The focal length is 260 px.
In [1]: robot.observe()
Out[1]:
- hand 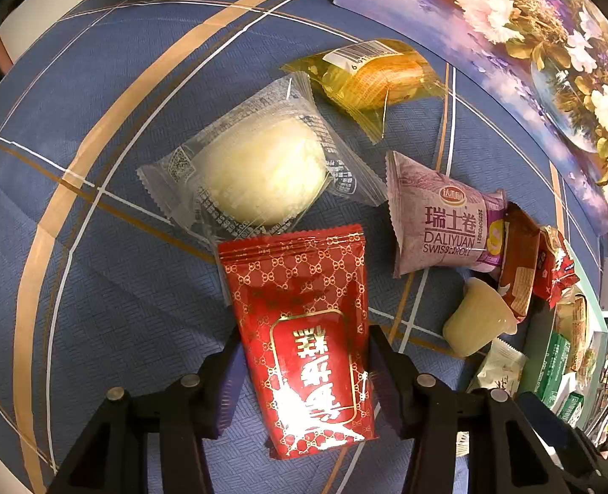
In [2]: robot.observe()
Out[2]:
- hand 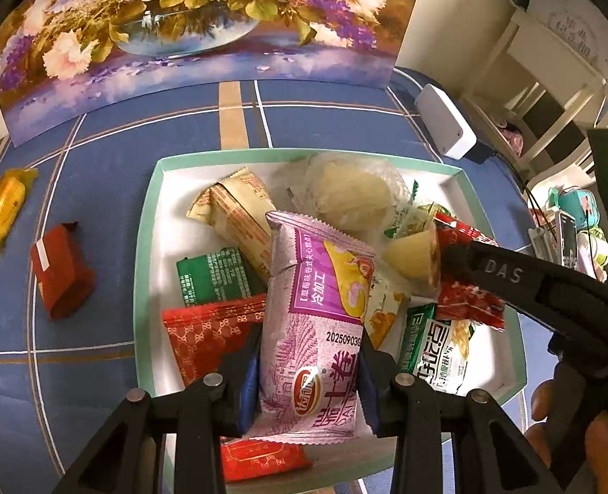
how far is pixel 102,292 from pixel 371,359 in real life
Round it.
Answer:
about 19 centimeters
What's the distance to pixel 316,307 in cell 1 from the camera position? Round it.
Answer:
about 10 centimeters
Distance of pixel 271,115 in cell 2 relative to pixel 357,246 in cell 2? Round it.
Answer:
about 20 centimeters
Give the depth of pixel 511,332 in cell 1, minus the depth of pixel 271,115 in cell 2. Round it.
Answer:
-14 centimeters
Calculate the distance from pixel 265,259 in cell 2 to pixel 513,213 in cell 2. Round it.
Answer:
about 36 centimeters
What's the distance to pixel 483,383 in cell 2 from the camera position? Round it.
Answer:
about 17 centimeters
